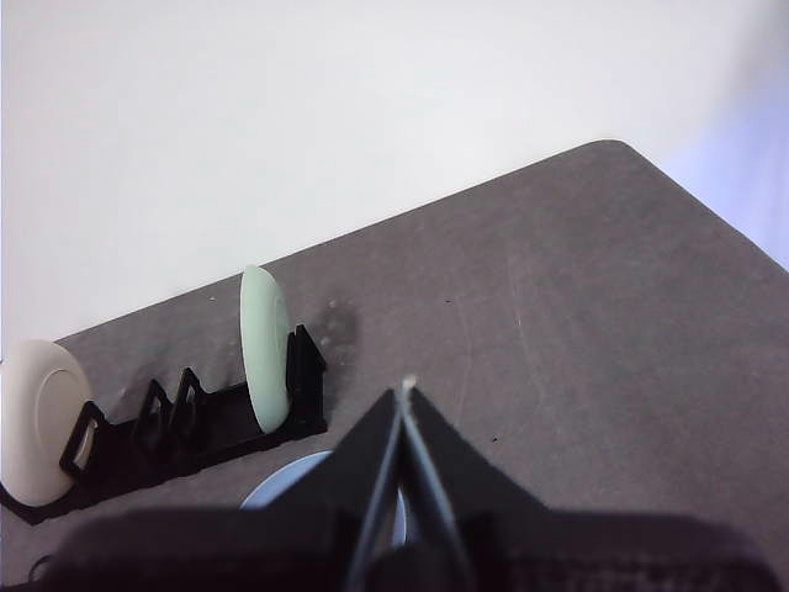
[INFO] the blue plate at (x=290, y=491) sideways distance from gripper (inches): left 0.7
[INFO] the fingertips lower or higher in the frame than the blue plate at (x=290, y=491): higher
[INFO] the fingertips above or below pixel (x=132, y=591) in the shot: above
